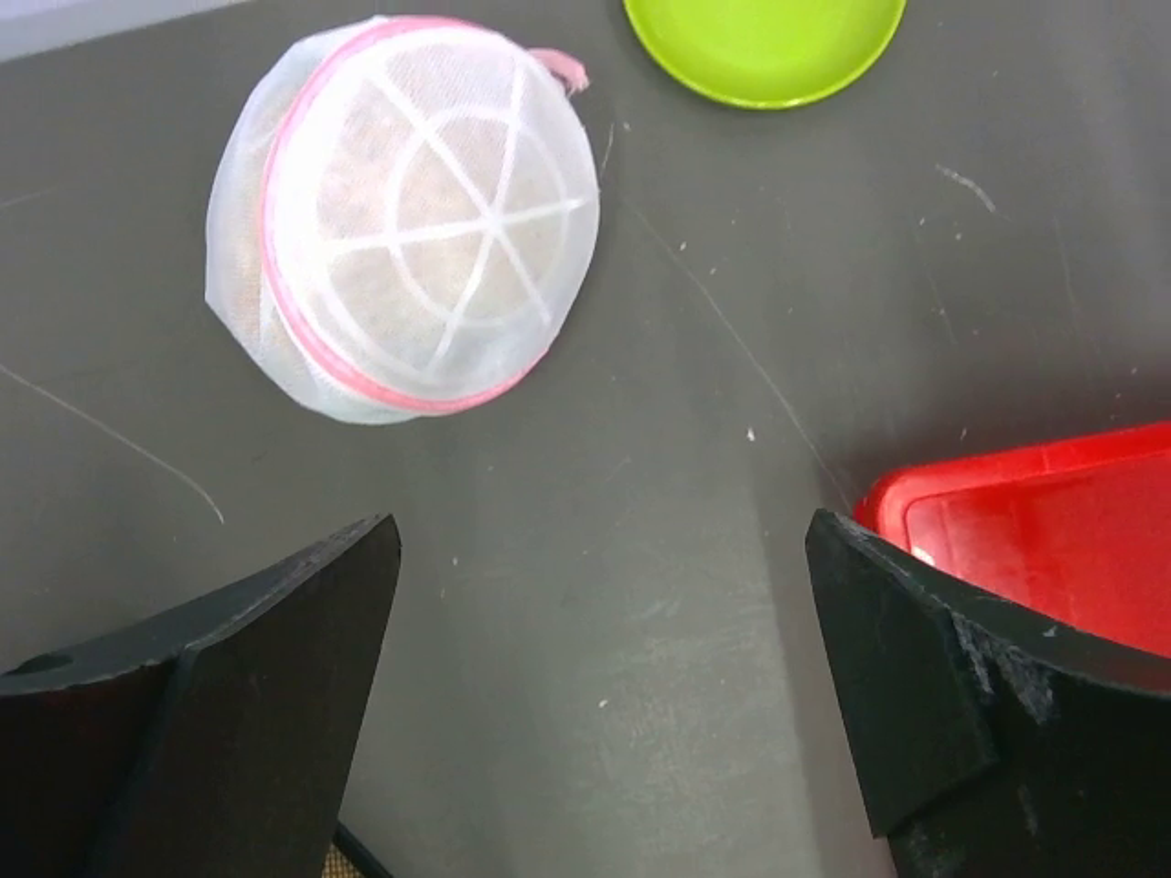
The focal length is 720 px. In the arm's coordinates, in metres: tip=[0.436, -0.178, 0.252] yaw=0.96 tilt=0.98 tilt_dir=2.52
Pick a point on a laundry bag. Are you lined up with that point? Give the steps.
Laundry bag: at (410, 222)
Spot straight below the gripper: (598, 524)
Gap right in the image ~ -0.073 m
Gap up in the image ~ 0.118 m
Image right, in the arm's axes = (cos(yaw), sin(yaw)) = (cos(0.96), sin(0.96)) = (0.574, 0.819)
Image up, in the arm's axes = (-sin(yaw), cos(yaw)) = (-0.819, 0.574)
Move = gap right * image right + gap up * image up = -0.073 * (0.574, 0.819) + 0.118 * (-0.819, 0.574) = (-0.139, 0.008) m
Target = tip + move = (0.436, -0.178) + (-0.139, 0.008) = (0.297, -0.170) m
Distance to move = sqrt((-0.139)**2 + 0.008**2) = 0.139 m
Lined up (within 0.02 m)? 0.139 >= 0.02, so no
